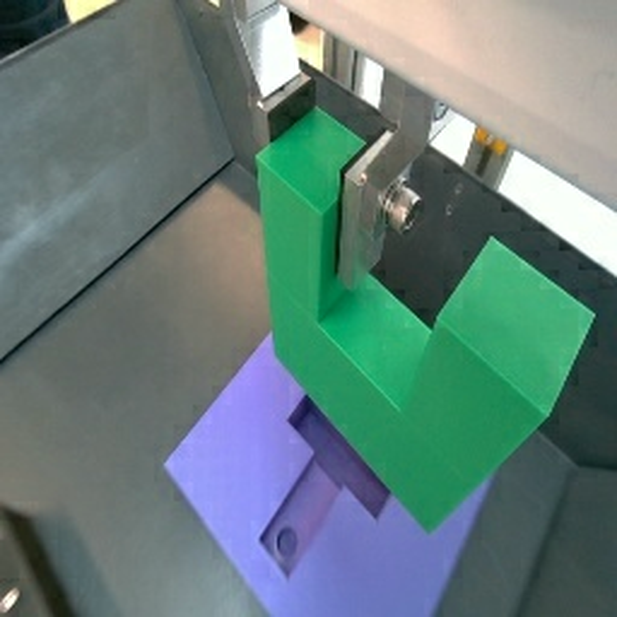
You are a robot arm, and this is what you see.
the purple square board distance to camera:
33.6 cm
